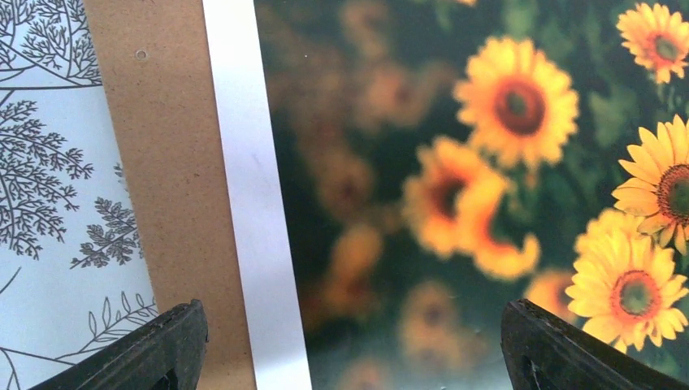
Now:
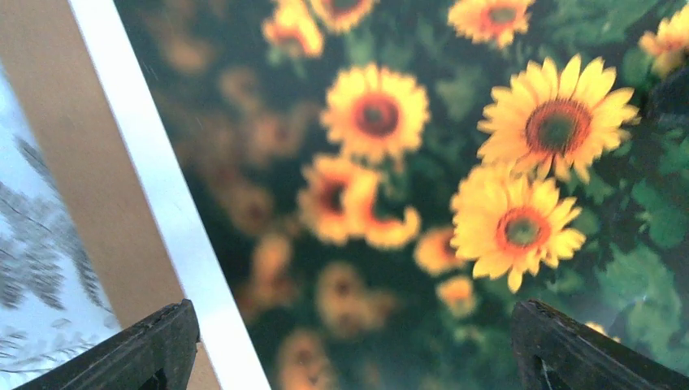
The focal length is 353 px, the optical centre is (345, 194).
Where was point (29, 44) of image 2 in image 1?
out of view
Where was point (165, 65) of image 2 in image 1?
out of view
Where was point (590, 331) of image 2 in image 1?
on the gripper
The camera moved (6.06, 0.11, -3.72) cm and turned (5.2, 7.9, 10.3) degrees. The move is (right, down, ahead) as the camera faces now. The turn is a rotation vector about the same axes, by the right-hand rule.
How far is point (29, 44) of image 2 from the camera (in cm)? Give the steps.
Match in image 1: out of view, so can't triangulate
Depth by eye ≈ 15.7 cm
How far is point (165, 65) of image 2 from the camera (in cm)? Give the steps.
Match in image 1: out of view, so can't triangulate
Depth by eye ≈ 17.1 cm
